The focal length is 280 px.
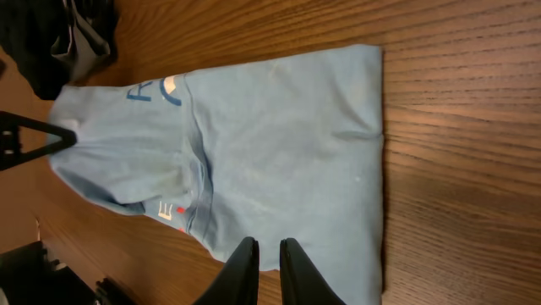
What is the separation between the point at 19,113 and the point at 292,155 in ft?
2.732

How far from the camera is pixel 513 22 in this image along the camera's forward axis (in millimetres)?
173

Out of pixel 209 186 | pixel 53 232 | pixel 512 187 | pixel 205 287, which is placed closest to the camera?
pixel 512 187

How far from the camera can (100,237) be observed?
547 millimetres

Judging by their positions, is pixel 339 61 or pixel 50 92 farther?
pixel 50 92

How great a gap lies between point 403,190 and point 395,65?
9.8cm

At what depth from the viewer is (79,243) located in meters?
0.614

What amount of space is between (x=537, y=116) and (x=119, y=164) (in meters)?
0.432

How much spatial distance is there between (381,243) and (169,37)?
0.356 m

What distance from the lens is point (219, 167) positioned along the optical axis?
32.3 centimetres

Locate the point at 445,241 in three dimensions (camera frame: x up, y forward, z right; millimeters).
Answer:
(-68, 203, 133)

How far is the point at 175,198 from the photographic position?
0.366 metres

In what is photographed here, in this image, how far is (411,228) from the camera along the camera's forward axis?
216 millimetres

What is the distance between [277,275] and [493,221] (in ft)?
0.664

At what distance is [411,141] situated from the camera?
0.212 meters

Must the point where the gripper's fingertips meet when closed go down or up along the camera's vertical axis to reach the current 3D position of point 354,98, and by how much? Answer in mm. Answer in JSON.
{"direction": "up", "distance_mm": 79}

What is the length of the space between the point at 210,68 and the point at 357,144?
0.190m

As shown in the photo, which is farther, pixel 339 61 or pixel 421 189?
pixel 339 61

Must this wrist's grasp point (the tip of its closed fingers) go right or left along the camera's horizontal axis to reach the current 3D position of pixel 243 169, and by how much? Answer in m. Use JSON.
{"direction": "left", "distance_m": 0.027}

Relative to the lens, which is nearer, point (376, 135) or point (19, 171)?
point (376, 135)

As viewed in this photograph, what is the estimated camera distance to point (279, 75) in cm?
27.1

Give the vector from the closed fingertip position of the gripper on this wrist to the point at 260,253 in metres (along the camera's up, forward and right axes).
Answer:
(-0.077, 0.206, -0.008)

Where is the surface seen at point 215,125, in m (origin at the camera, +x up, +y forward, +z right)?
(0.030, 0.320, -0.061)

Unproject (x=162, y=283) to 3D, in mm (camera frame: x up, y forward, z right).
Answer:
(-208, 430, -166)

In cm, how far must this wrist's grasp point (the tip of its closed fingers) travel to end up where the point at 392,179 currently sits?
16.3

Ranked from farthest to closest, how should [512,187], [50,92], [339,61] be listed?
[50,92], [339,61], [512,187]

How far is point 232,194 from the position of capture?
12.44 inches
